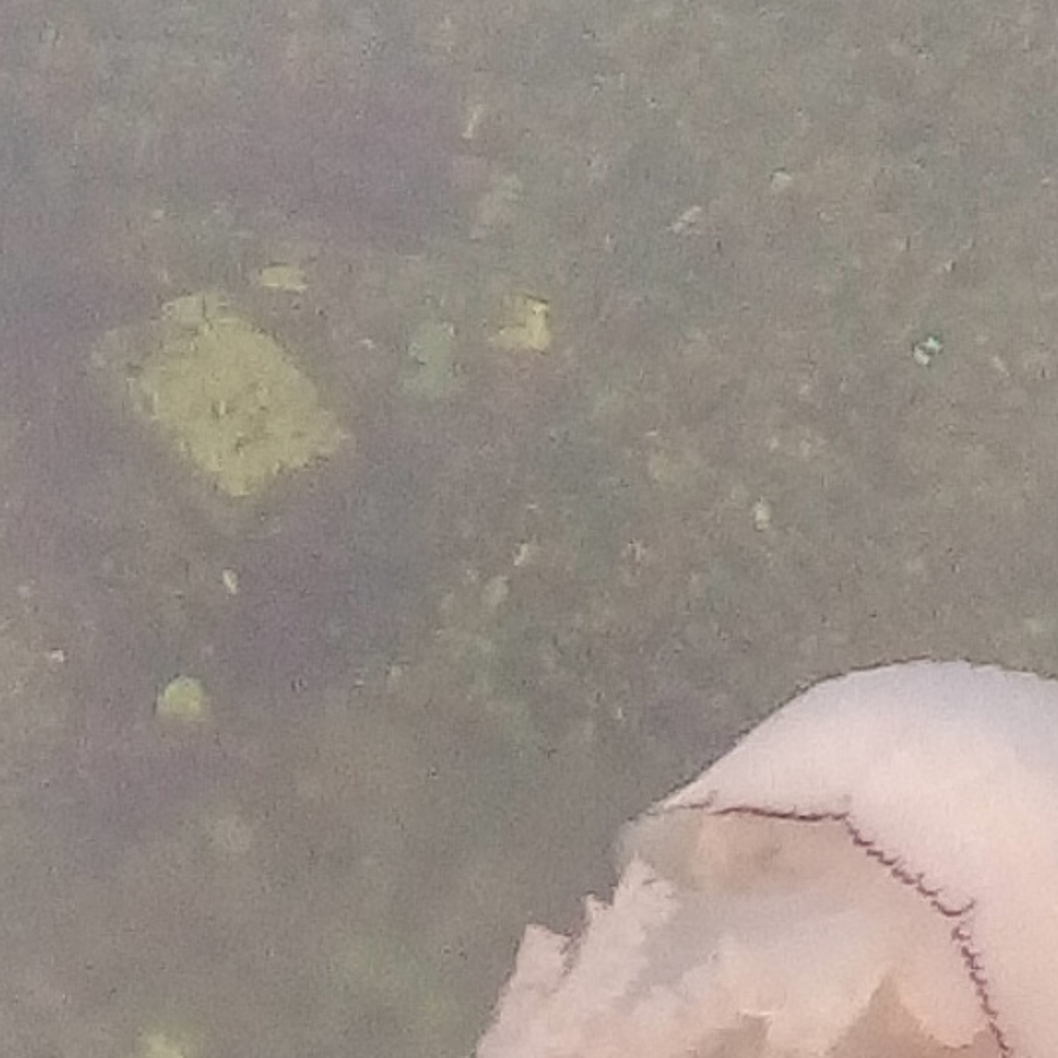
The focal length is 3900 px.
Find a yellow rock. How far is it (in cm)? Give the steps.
Position in the image: (219, 395)
Opposite edges: (119, 330), (320, 460)
Size in the image = √((320 - 119)² + (460 - 330)²) = 239 px
Physical size ≈ 13.0 cm
Depth = focal length · physical size / size in the image = 3900 · 13.0 / 239 = 212.1 cm
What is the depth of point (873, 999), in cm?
184.9
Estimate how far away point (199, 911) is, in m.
2.062
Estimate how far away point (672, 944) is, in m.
1.880
